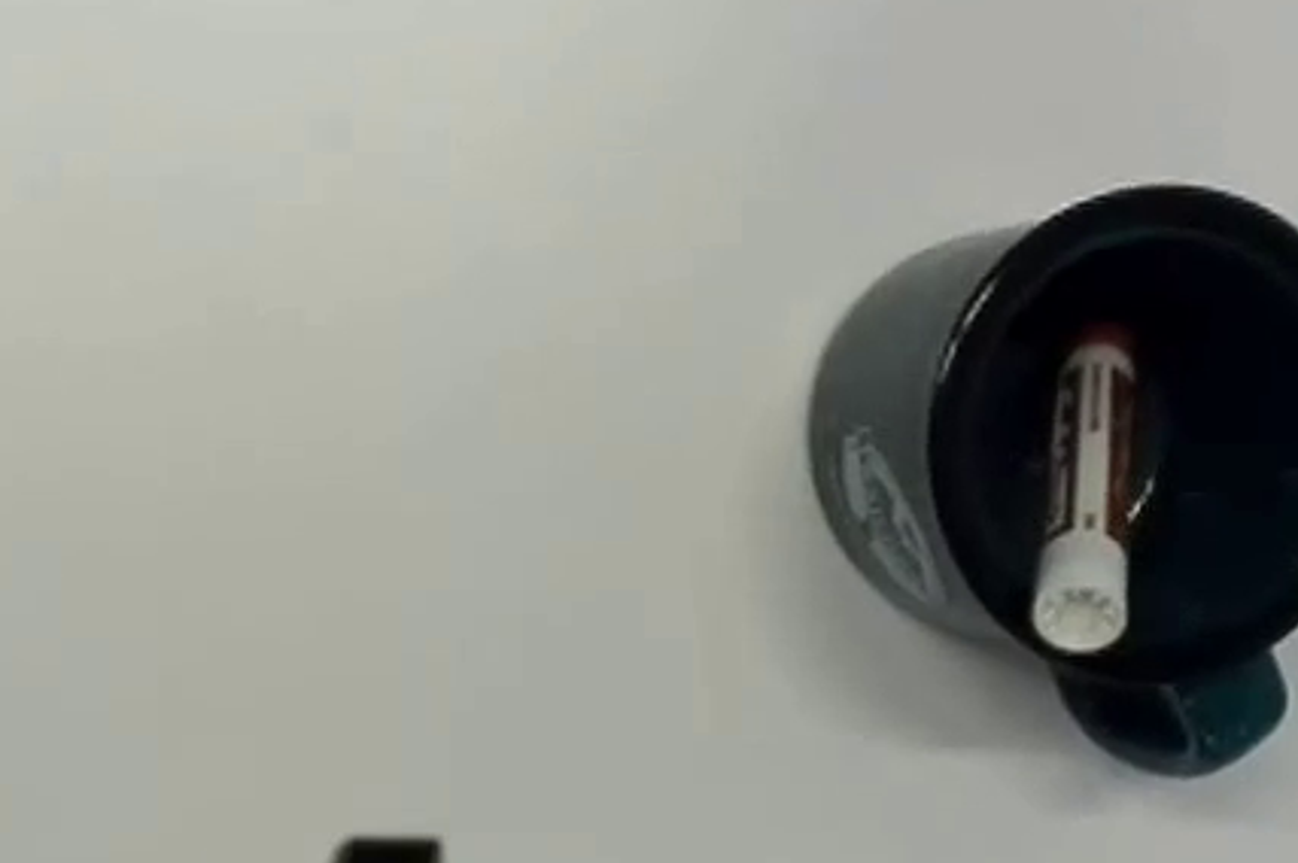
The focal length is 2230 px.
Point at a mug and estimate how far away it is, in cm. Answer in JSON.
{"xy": [1156, 262], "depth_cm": 47.3}
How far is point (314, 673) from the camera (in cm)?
51.8
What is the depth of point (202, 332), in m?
0.50
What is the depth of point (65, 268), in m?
0.49
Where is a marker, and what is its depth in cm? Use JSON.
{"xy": [1089, 575], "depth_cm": 44.1}
